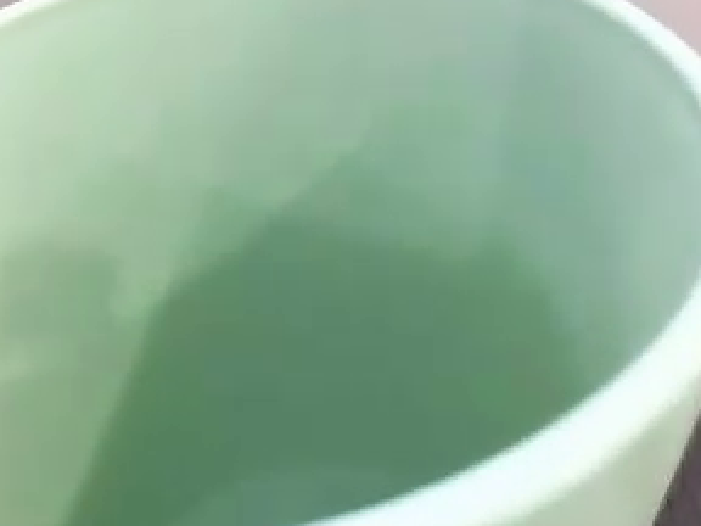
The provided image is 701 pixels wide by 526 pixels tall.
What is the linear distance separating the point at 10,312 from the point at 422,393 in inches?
2.53

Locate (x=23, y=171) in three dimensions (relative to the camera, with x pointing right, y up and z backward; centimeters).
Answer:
(-4.3, 1.2, -11.0)

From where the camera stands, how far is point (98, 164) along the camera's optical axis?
0.387 ft

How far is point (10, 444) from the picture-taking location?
0.113 metres

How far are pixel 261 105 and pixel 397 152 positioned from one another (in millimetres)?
20

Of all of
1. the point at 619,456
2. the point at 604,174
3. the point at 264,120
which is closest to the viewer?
the point at 619,456

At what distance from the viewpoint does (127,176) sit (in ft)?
0.397

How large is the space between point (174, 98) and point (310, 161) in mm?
22

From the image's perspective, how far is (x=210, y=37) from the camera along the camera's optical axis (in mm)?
118

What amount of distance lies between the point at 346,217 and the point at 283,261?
0.49 inches

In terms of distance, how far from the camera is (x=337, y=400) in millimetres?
144

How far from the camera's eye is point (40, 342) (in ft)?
0.385

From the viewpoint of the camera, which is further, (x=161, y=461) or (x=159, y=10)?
(x=161, y=461)

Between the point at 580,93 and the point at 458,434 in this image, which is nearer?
the point at 580,93

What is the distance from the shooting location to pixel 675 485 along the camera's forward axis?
0.740ft

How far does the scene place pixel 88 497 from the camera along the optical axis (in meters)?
0.127

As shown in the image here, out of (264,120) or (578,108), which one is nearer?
(578,108)

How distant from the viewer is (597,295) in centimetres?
10.8

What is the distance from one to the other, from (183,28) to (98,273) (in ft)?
0.121

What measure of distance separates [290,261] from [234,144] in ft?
0.067

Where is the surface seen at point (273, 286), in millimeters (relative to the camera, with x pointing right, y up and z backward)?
(-12, -4, -136)

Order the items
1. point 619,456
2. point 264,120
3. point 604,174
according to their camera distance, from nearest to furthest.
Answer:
point 619,456, point 604,174, point 264,120

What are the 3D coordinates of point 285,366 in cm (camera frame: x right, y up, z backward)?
(-1.0, -1.7, -14.3)
